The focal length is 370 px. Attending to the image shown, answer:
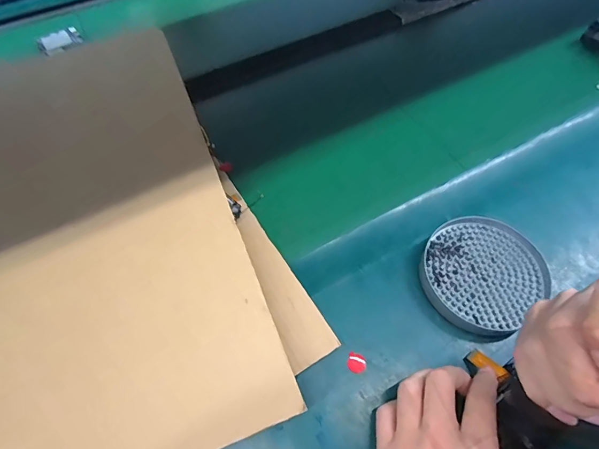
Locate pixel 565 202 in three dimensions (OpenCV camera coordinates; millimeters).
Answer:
(290, -24, 409)

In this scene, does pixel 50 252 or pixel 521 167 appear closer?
pixel 50 252

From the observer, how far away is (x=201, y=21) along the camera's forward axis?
28.30 inches

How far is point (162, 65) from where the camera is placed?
45.5 cm

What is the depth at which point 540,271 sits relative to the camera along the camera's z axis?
358 mm

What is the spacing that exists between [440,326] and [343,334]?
9.0 centimetres

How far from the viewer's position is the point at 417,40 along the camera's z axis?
2.090ft

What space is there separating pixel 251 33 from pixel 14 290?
25.57 inches

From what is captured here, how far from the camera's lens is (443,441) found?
240mm

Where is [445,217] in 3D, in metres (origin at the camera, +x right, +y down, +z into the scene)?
(0.158, -0.008, 0.405)

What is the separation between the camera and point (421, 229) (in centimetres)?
39.6

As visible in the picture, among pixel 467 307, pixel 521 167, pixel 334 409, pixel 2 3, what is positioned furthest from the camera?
pixel 2 3

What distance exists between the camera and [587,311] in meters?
0.18

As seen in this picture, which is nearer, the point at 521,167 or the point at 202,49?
the point at 521,167

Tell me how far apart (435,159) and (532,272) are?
178 millimetres

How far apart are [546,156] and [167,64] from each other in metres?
0.47

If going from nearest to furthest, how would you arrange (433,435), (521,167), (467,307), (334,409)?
(433,435) < (334,409) < (467,307) < (521,167)

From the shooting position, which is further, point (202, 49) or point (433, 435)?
point (202, 49)

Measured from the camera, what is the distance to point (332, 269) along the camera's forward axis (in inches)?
14.69

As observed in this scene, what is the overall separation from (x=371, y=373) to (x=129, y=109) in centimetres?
38.2

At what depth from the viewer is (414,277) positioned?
36.7cm

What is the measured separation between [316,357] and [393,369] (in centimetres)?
6.8

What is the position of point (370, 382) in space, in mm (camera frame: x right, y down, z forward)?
(61, 135, 321)
